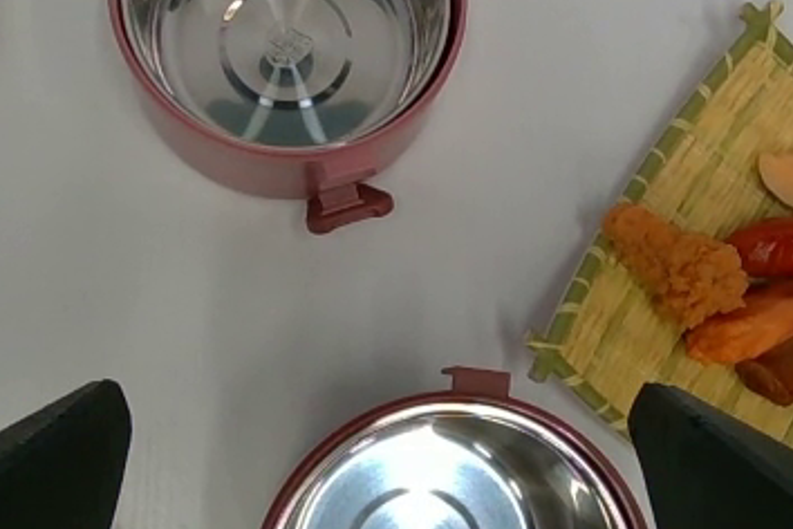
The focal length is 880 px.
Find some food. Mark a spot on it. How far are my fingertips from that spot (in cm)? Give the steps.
Where the fingertips would meet: pixel (386, 411), depth ≈ 14.9 cm
Food: pixel (691, 272), depth ≈ 38.3 cm
Forward = object depth - fingertip depth = 38.3 - 14.9 = 23.4 cm
Right of the fingertips ≈ 13.1 cm
Down from the fingertips ≈ -3.0 cm
Total distance = sqrt(forward^2 + right^2 + down^2) = sqrt(23.4^2 + 13.1^2 + (-3.0)^2) = 27.0 cm
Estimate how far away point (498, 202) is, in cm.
41.6
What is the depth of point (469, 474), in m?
0.38
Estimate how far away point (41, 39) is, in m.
0.40
